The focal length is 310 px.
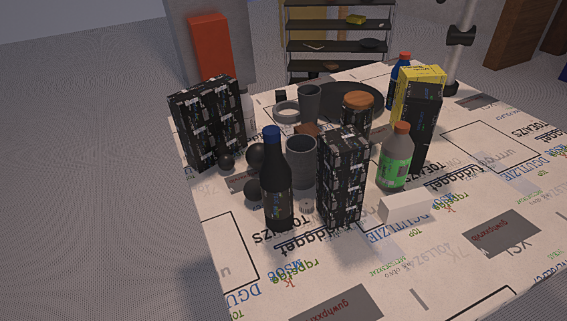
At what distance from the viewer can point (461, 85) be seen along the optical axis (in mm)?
1060

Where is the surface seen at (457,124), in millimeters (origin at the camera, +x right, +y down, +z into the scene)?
(490, -101, 888)

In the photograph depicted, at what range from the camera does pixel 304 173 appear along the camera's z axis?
2.268 ft

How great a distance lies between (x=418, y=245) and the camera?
0.597 meters

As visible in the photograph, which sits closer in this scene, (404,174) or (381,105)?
(404,174)

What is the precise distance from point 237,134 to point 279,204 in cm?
30.0

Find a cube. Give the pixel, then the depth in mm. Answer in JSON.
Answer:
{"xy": [280, 95], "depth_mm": 1004}

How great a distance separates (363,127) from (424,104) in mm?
173

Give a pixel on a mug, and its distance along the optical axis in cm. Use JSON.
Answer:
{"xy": [302, 160], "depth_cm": 66.6}

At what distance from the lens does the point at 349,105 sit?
0.753m

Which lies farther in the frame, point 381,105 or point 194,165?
point 381,105

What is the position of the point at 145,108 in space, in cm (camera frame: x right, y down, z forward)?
(-110.3, -41.9, 251.3)

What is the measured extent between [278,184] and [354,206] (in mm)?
168

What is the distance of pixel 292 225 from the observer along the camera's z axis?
2.123 ft

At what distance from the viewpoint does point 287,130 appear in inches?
35.95

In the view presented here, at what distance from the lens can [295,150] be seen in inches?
28.72

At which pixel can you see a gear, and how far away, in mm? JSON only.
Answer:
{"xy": [306, 205], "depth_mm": 671}

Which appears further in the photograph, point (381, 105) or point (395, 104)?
point (381, 105)

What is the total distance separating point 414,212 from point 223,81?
50.7 centimetres

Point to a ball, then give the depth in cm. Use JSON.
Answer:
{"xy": [255, 155], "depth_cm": 74.3}

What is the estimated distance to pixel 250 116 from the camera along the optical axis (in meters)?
0.853
